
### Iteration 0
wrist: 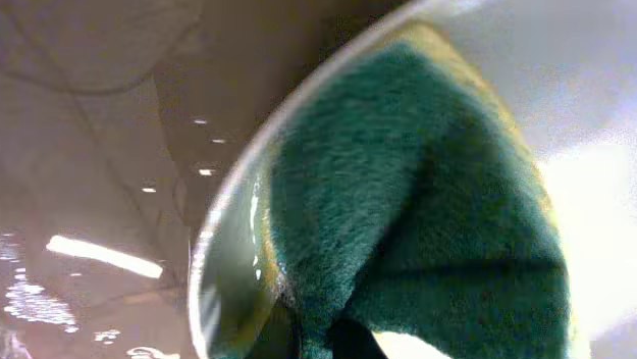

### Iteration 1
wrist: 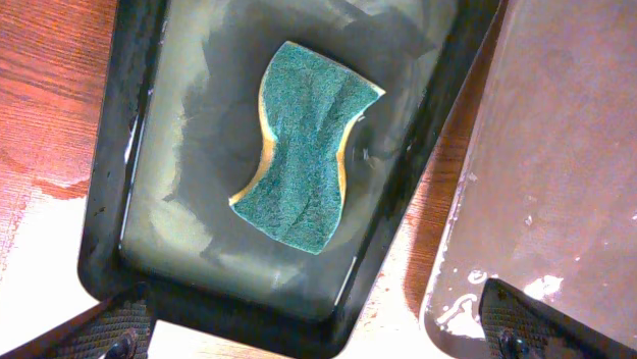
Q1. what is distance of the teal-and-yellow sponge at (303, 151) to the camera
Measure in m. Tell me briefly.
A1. Looks like 0.206 m.

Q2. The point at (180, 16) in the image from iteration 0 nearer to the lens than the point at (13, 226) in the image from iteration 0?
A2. Yep.

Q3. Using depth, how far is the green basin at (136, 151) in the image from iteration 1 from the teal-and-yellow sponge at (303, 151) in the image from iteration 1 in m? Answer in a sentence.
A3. It's about 0.121 m.

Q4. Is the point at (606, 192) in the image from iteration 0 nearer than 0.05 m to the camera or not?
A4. Nope.

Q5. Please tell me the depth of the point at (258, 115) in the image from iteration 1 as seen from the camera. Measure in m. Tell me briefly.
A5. Maybe 0.224 m.

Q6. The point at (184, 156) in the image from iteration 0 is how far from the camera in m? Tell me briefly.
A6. 0.084 m or so.

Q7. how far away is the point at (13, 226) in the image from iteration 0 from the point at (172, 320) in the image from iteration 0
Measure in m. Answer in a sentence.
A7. They're about 0.056 m apart.

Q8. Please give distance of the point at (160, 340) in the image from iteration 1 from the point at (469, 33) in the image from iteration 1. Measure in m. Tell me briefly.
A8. approx 0.328 m

